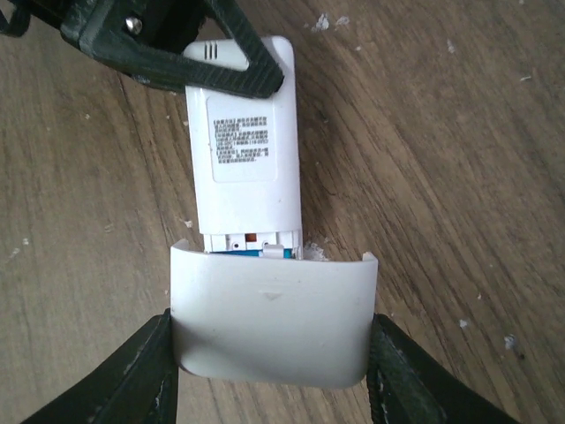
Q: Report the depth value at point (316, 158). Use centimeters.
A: 21.4 centimetres
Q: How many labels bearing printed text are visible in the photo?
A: One label bearing printed text is visible.
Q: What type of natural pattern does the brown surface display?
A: Woodgrain
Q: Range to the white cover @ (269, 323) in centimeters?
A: 8.6 centimetres
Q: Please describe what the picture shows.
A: A white plastic device with a printed label lies on a brown wood-grain surface beneath a black gripper jaw, while a separate white cover is held by black gripper fingers in the foreground.
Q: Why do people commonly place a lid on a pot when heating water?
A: A lid traps heat and steam, so the water boils sooner.
